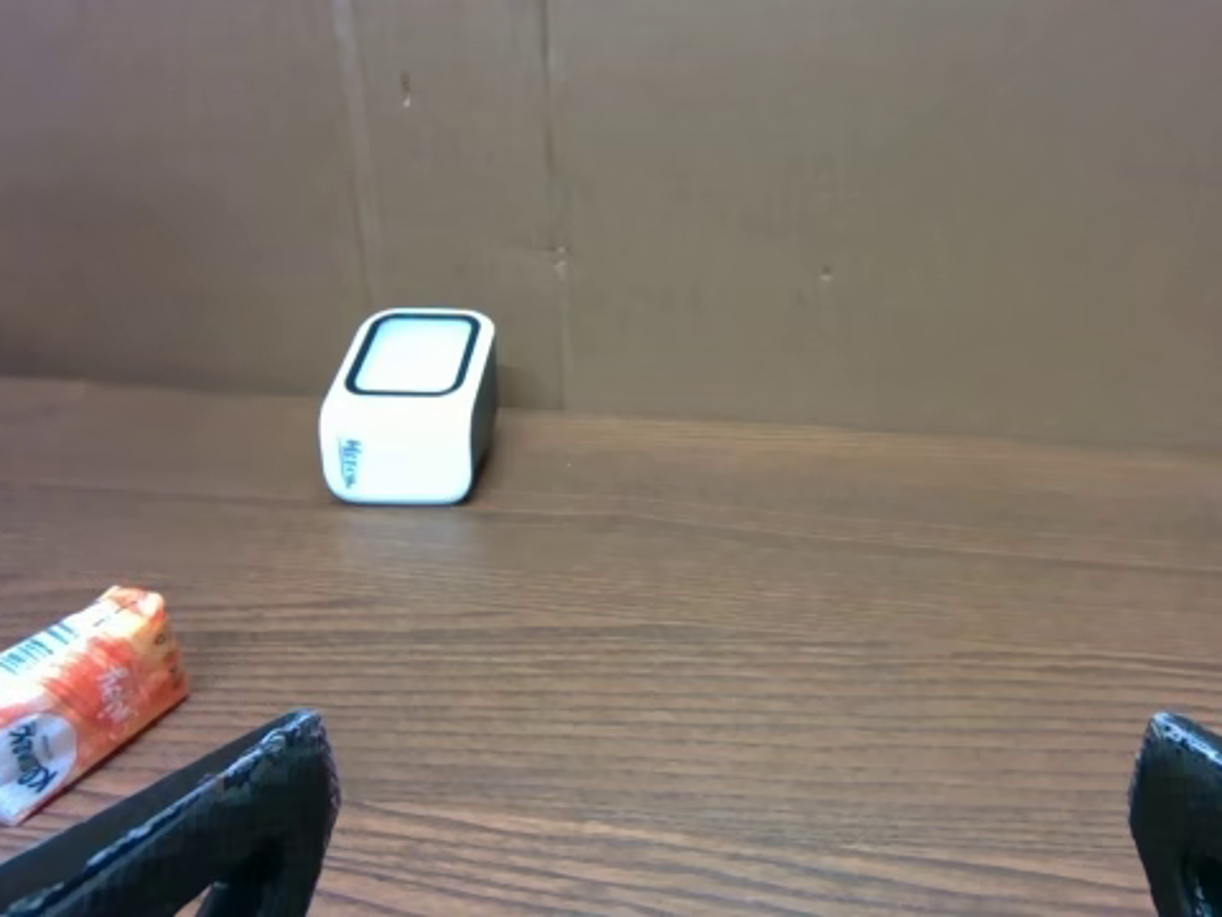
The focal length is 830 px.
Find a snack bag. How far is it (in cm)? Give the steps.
Location: (31, 714)
Edge pixels: (26, 641), (93, 764)
Span in the image = √((93 − 26)² + (764 − 641)²) = 140 px
Actual span ≈ 5.3 cm
Distance = focal length × actual span ÷ span in the image = 830 × 5.3 ÷ 140 = 31.4 cm
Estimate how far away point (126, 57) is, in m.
0.569
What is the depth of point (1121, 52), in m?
0.517
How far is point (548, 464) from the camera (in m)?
0.563
